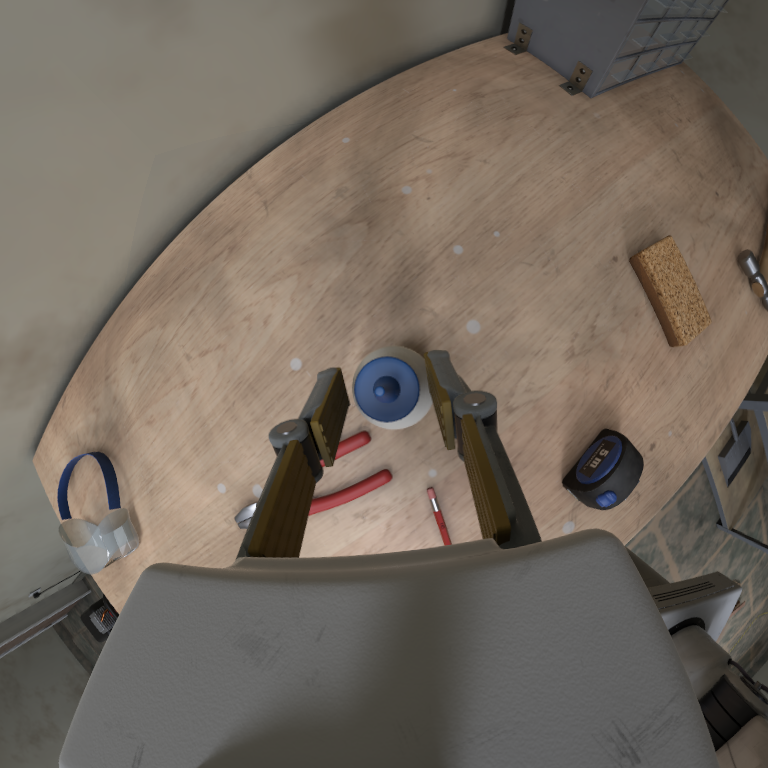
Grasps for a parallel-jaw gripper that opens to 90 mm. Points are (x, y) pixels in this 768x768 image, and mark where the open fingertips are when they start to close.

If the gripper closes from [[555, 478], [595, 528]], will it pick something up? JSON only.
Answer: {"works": false, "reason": "slips"}

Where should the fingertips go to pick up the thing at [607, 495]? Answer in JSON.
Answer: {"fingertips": [[584, 509], [625, 429]]}

